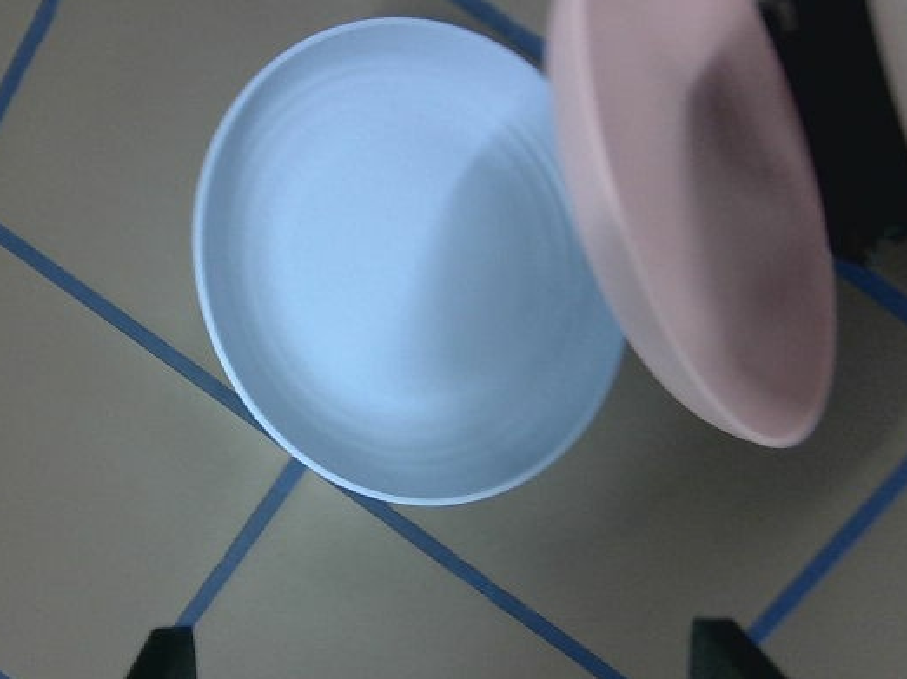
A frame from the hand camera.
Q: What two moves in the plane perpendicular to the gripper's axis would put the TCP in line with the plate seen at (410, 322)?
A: right by 0.3 centimeters / up by 4.5 centimeters
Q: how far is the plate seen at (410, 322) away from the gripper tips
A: roughly 23.5 centimeters
